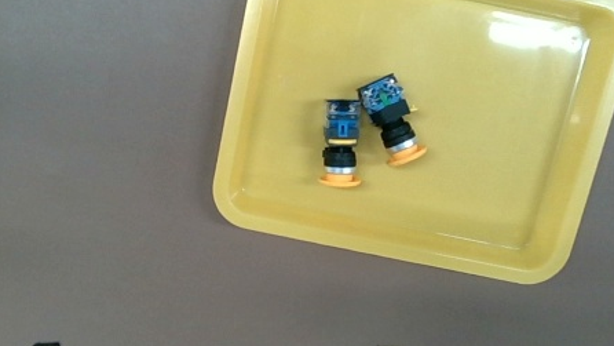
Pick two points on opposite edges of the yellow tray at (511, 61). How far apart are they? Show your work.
Physical span: about 33.2 cm
Edges: (234, 71), (601, 145)
Apparent span = sqrt((601 - 234)^2 + (145 - 71)^2) = 374 px
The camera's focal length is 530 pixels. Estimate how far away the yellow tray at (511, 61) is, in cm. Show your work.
Distance from the camera = focal length * physical span / apparent span = 530 * 33.2 / 374 = 47.0 cm
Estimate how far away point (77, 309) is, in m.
0.541
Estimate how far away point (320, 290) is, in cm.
52.6
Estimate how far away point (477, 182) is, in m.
0.504
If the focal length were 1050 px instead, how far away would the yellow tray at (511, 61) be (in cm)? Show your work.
Distance from the camera = focal length * physical span / apparent span = 1050 * 33.2 / 374 = 93.2 cm
